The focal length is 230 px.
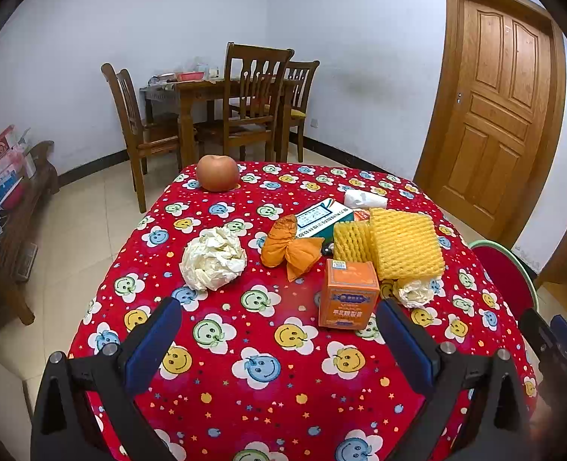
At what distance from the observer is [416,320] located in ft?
0.673

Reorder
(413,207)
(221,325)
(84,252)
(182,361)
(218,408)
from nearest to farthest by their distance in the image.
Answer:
(218,408), (182,361), (221,325), (413,207), (84,252)

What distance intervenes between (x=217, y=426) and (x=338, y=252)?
20.8 cm

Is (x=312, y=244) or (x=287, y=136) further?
(x=287, y=136)

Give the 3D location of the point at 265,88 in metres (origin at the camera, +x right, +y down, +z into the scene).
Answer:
(-0.097, -0.791, 1.107)

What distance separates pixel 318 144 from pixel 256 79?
126.7cm

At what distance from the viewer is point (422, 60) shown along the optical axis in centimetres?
108.8

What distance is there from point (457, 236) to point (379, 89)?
1671 millimetres

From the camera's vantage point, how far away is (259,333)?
0.624ft

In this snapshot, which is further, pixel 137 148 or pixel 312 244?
pixel 137 148

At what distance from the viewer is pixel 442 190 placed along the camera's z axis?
1.556m

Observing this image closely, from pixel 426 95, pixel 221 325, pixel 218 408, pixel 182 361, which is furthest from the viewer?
pixel 426 95

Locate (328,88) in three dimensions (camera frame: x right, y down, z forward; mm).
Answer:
(422, -1320, 1836)

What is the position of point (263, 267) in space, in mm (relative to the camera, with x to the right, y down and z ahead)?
(-23, 41, 255)

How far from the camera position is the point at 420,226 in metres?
0.221

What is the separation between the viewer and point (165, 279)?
22.4 cm

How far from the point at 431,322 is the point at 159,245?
33.5 cm

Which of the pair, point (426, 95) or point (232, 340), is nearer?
point (232, 340)

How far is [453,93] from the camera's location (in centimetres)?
112.9

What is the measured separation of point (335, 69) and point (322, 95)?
0.305 m

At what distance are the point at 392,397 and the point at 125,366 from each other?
19.3 cm

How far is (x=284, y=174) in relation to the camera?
460mm

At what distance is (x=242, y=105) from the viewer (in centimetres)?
110.0
